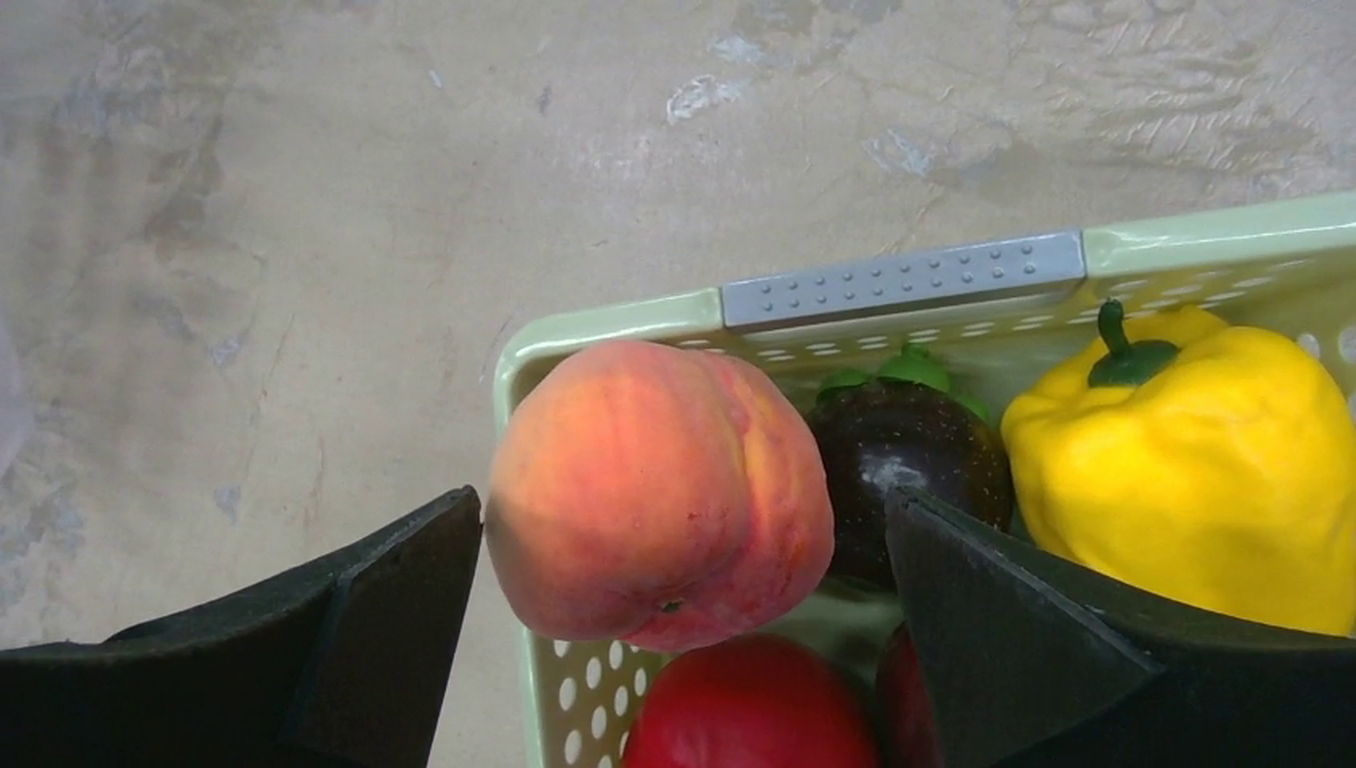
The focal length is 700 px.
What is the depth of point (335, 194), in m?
0.304
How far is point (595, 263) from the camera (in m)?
0.268
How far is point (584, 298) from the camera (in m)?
0.269
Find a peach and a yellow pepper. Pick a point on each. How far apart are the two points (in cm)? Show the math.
Peach: at (661, 516), depth ≈ 13.0 cm
Yellow pepper: at (1179, 436), depth ≈ 15.1 cm
Difference in the image plane ≈ 11.4 cm
Depth difference = 15.1 − 13.0 = 2.1 cm
Straight-line distance = √(difference in the image plane² + depth difference²) = √(11.4² + 2.1²) = 11.6 cm
